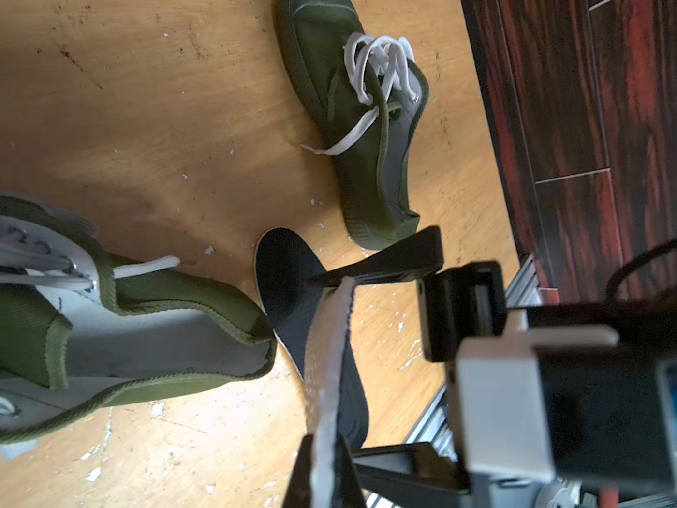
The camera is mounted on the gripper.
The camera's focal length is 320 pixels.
Of the two, the surface at (365, 62) and the surface at (99, 260), which one is farther back?
a) the surface at (99, 260)
b) the surface at (365, 62)
Answer: b
How far would I have to move to get from the surface at (431, 414) to the surface at (20, 185) in a straight line?
a) 266mm
b) 500mm
Answer: b
What distance separates the surface at (230, 141) from the camera?
a) 513mm
b) 279mm
Answer: b
the camera and the surface at (137, 99) less than 530mm apart?
a) No
b) Yes
Answer: b
Range to the surface at (268, 444)?
a) 161mm
b) 533mm
c) 970mm
d) 293mm
Answer: d
camera to the surface at (431, 414) distance pls
a) 469mm
b) 971mm
Answer: a
